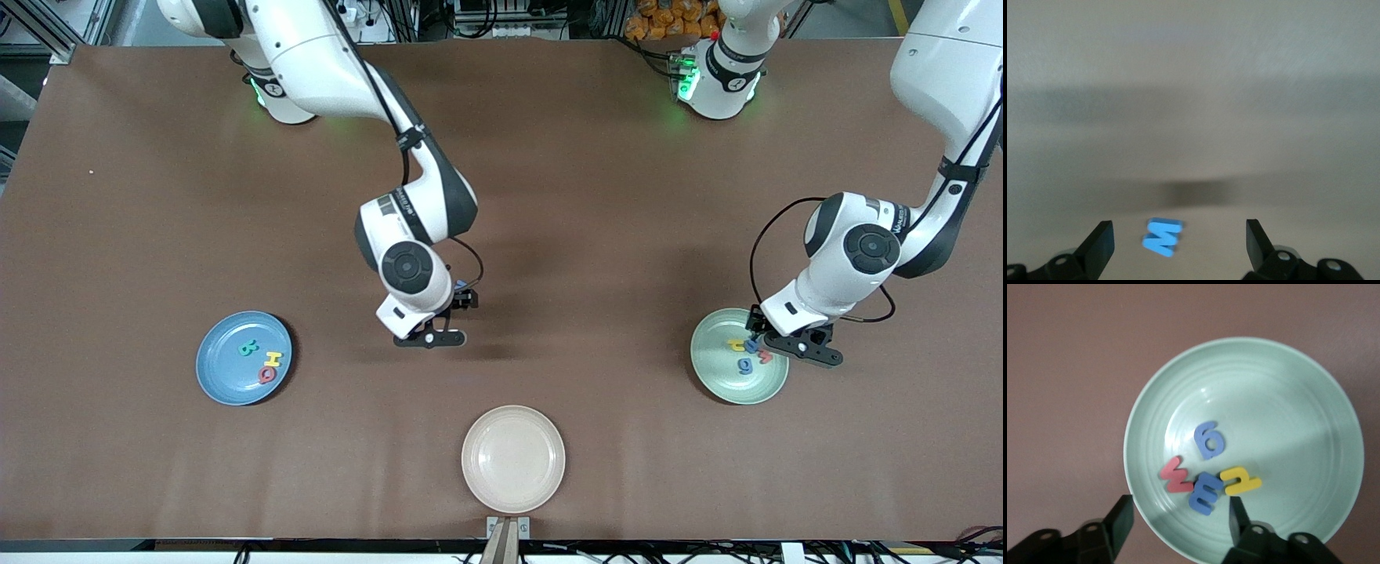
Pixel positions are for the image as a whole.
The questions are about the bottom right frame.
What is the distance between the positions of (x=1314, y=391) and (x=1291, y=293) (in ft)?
0.32

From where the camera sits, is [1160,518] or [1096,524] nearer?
[1096,524]

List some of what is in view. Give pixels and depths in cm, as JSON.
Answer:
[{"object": "yellow hooked letter", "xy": [1247, 484], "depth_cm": 20.5}, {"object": "blue e-like letter", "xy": [1209, 439], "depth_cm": 21.4}, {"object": "darker blue letter", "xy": [1205, 493], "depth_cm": 21.3}]

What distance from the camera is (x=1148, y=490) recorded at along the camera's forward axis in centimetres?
21.3

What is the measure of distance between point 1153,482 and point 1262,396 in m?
0.13

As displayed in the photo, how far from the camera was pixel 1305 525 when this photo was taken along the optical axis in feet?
0.64

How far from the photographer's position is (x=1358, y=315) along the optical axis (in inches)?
7.86

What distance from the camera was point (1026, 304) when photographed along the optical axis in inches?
9.52

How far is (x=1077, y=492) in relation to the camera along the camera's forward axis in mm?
240

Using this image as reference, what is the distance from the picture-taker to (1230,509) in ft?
0.49

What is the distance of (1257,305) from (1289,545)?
0.658 feet

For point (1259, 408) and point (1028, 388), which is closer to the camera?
point (1259, 408)

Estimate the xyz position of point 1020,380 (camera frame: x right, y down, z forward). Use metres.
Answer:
(-0.191, -0.050, 0.245)

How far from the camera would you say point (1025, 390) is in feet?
0.80

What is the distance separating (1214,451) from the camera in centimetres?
21.0

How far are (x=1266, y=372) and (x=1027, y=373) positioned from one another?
0.25 metres

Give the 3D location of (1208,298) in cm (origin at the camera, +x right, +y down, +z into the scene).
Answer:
(1.2, -12.3, 21.6)

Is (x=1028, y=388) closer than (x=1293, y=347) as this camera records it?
No
